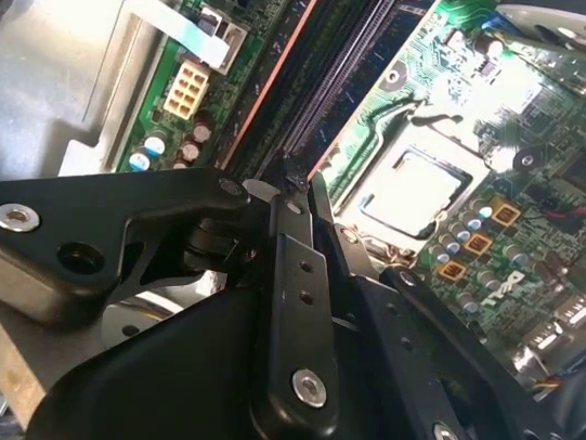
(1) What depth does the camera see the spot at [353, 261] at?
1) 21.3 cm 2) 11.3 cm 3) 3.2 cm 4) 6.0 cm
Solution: 2)
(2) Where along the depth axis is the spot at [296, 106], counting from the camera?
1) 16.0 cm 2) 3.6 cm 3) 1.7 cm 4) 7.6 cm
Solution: 1)
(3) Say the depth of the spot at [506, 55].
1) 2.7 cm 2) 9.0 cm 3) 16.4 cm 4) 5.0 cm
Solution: 3)
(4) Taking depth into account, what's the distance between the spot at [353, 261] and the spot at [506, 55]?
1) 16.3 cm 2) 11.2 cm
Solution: 2)
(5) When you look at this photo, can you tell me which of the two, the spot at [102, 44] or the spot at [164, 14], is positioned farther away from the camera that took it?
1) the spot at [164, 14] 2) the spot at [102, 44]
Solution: 2)
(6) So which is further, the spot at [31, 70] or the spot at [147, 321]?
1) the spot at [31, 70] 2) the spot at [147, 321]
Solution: 2)
